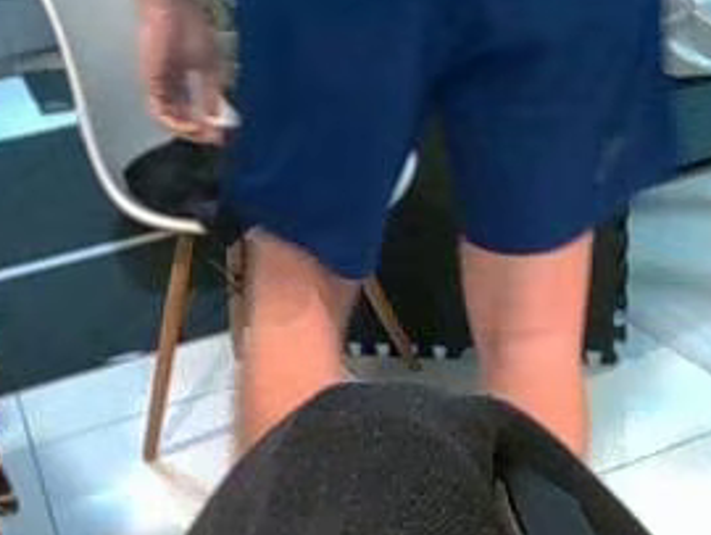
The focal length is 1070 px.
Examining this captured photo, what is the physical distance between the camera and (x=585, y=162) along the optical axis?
896 millimetres

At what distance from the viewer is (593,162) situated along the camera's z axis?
35.37 inches

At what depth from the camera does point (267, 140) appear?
2.895ft

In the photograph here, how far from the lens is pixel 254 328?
977 millimetres

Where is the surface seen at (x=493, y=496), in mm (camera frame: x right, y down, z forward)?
(11, 19, 88)

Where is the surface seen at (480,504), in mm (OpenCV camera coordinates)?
(10, 19, 86)

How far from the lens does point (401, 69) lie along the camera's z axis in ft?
2.776

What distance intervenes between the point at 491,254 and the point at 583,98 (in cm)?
16.4

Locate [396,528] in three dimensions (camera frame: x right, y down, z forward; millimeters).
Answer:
(3, 21, 85)

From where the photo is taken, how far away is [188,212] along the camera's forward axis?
4.392 feet

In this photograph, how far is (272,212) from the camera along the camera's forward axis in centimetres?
90.6

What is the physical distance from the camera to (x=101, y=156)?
1.395 meters

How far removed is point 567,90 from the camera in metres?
0.863
